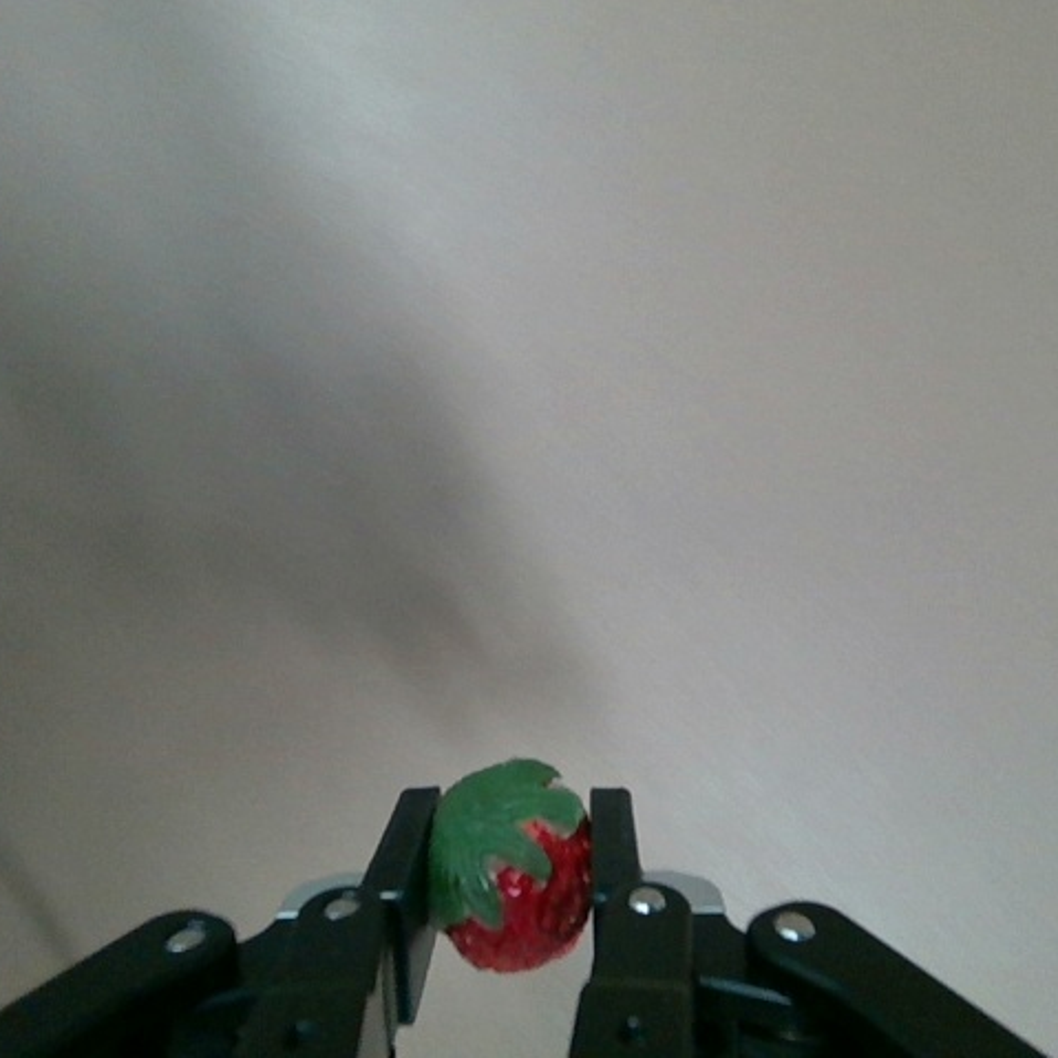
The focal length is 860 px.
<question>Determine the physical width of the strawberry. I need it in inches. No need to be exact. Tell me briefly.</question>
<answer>roughly 1 inch</answer>
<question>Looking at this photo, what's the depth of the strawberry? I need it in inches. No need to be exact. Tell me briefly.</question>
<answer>Roughly 5 inches from the viewpoint.</answer>
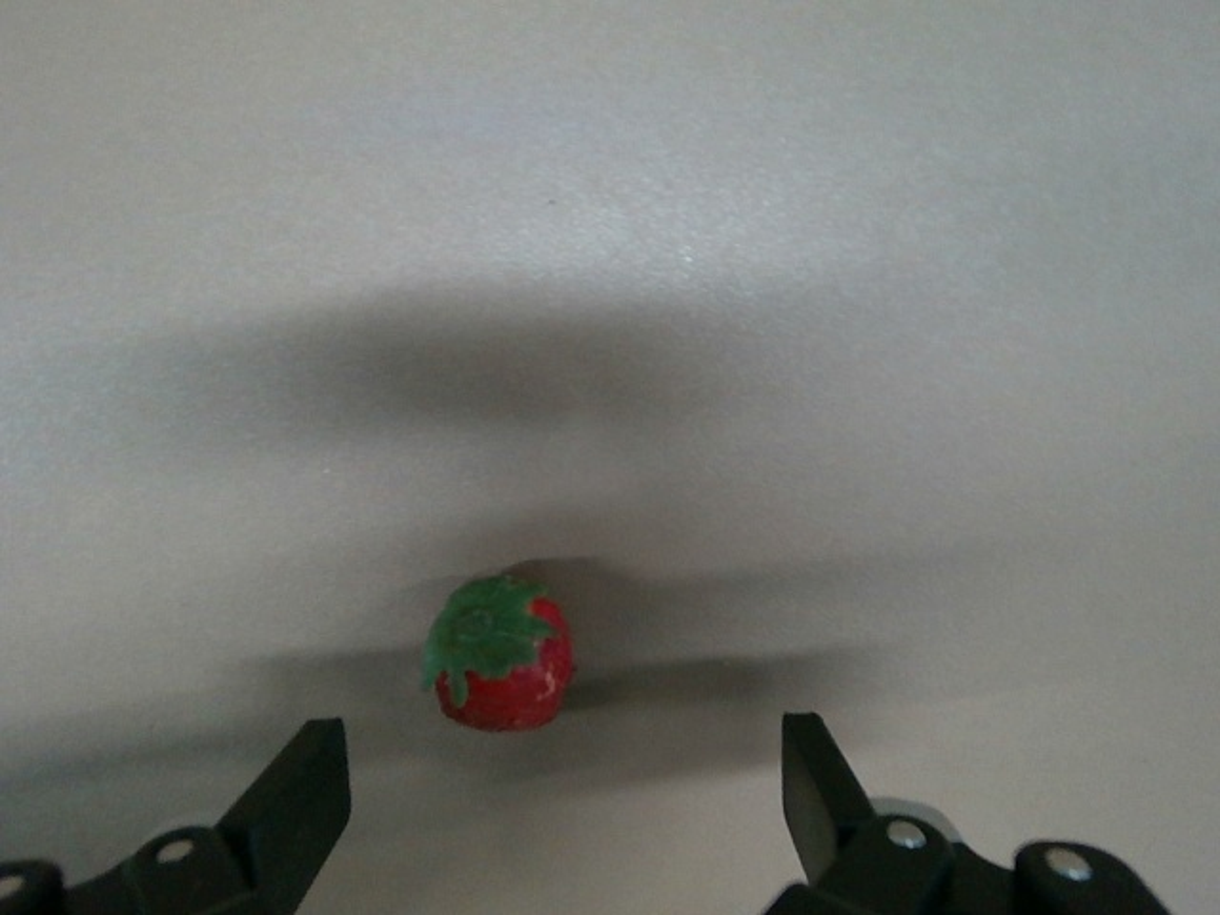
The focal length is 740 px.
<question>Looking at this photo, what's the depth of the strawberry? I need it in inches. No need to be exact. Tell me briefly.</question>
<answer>Roughly 6 inches from the viewpoint.</answer>
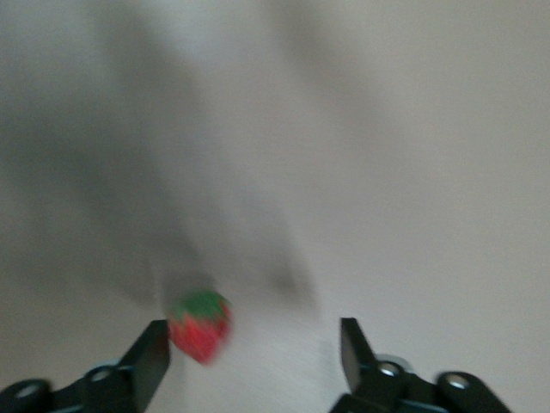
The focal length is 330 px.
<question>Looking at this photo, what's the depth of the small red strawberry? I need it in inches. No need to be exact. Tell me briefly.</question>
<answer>Roughly 7 inches from the viewpoint.</answer>
